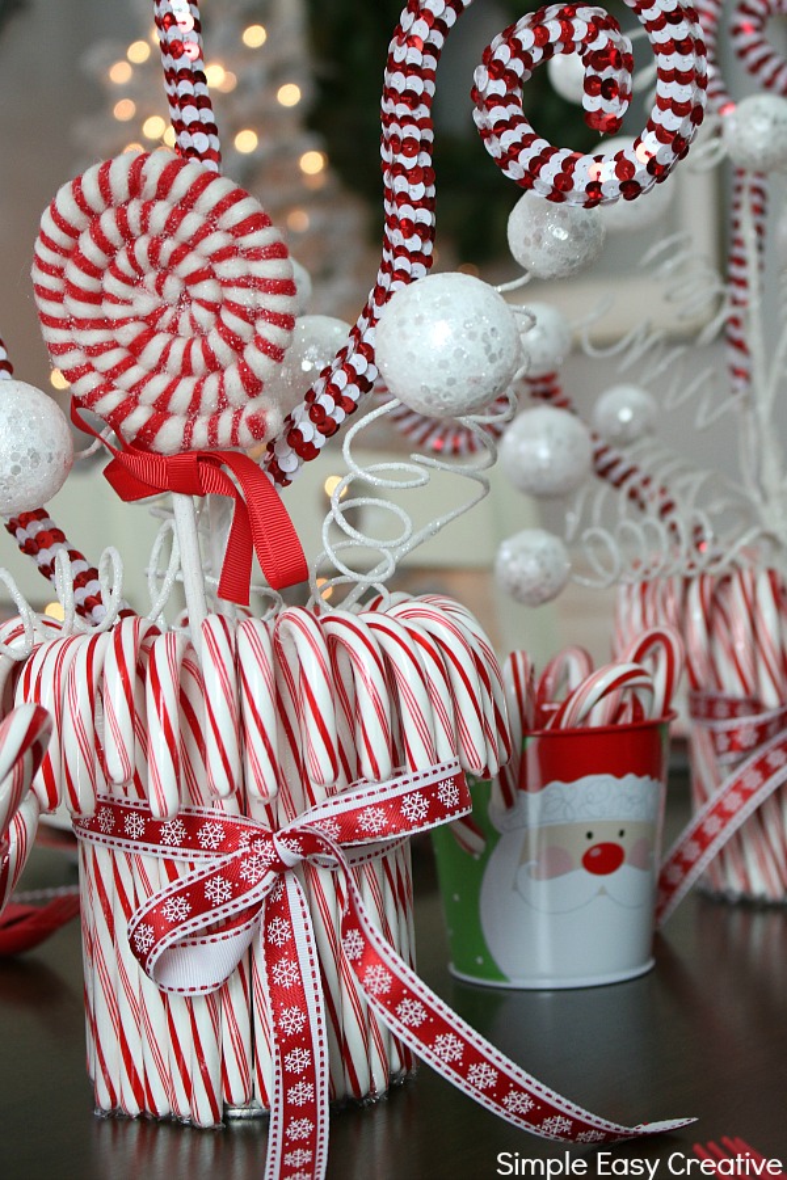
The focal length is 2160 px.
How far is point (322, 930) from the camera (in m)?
0.633
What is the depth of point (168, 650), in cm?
60.8
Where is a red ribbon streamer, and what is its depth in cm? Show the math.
Location: (210, 479)
Edge pixels: (71, 408), (307, 570)
Size in pixels = √((307 - 71)² + (570 - 408)²) = 286 px
Actual size ≈ 8.6 cm
Distance from the camera = focal length × actual size / size in pixels = 2160 × 8.6 / 286 = 65.0 cm
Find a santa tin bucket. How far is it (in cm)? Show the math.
Location: (563, 862)
Edge pixels: (497, 985), (639, 723)
Size in pixels = √((639 - 497)² + (985 - 723)²) = 298 px
Actual size ≈ 10.3 cm
Distance from the camera = focal length × actual size / size in pixels = 2160 × 10.3 / 298 = 74.7 cm
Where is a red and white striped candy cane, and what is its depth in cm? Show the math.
Location: (164, 723)
Edge pixels: (163, 814), (165, 632)
Size in pixels = √((165 - 163)² + (814 - 632)²) = 182 px
Actual size ≈ 5.1 cm
Distance from the camera = focal length × actual size / size in pixels = 2160 × 5.1 / 182 = 60.5 cm
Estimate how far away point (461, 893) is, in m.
0.756
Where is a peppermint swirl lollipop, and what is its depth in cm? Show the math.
Location: (164, 303)
Edge pixels: (106, 161), (224, 445)
Size in pixels = √((224 - 106)² + (445 - 161)²) = 308 px
Actual size ≈ 9.2 cm
Distance from the camera = focal length × actual size / size in pixels = 2160 × 9.2 / 308 = 64.5 cm
